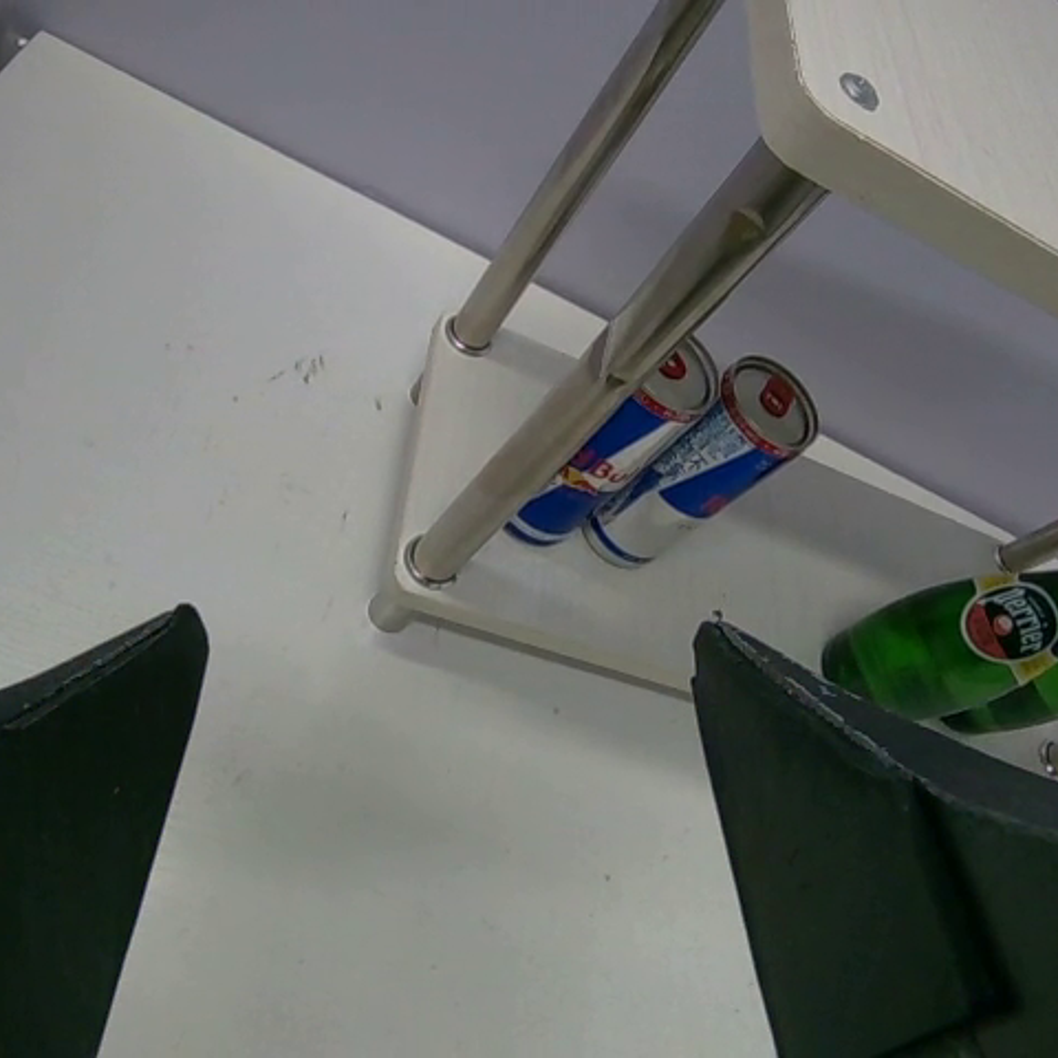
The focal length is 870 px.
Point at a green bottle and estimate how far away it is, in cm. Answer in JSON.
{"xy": [955, 644], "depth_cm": 45.9}
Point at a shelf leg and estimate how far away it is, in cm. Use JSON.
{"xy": [763, 199], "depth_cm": 23.6}
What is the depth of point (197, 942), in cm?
37.5
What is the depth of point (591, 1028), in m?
0.43
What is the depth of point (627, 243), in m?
0.63
